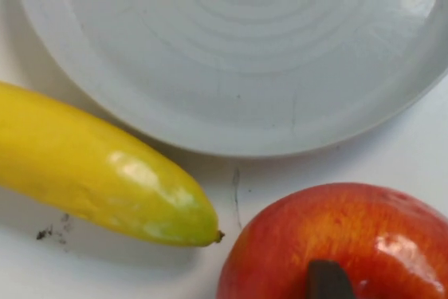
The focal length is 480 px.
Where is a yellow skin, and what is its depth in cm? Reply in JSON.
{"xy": [51, 151], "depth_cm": 16.4}
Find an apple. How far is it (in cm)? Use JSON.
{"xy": [419, 279], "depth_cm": 11.4}
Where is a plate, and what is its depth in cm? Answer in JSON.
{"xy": [253, 79], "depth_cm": 19.4}
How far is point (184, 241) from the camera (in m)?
0.173
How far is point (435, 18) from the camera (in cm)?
19.1
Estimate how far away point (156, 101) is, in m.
0.193
